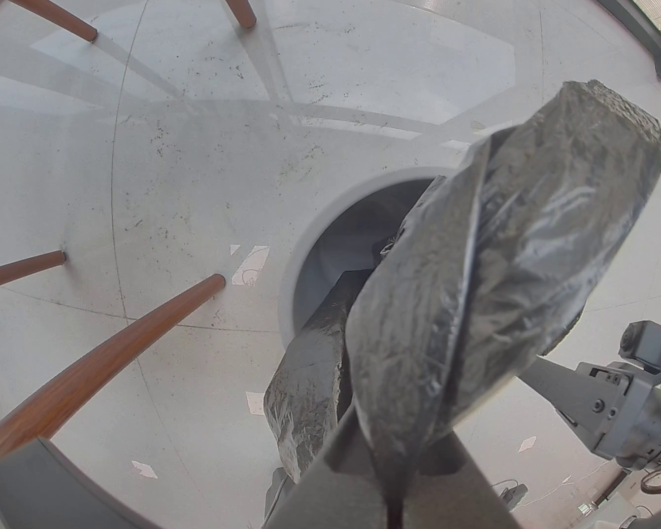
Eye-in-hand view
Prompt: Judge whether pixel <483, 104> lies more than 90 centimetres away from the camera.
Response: No.

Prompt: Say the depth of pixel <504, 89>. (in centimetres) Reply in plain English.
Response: The camera sees pixel <504, 89> at a depth of 36.2 centimetres.

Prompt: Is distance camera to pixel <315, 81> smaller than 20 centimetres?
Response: No.

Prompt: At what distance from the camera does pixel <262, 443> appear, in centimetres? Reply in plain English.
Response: The z-distance from the camera to pixel <262, 443> is 53.7 centimetres.

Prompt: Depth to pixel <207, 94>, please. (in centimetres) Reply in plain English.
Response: Pixel <207, 94> is at a depth of 35.0 centimetres.

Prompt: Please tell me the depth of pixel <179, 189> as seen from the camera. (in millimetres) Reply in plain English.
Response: Pixel <179, 189> has a depth from the camera of 388 millimetres.

